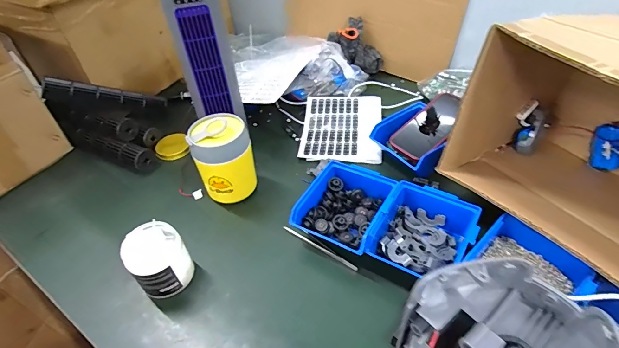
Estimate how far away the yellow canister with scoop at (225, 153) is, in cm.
60.5
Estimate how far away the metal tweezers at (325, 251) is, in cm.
55.0
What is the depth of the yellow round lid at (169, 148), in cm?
73.8
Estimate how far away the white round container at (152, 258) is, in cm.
50.3
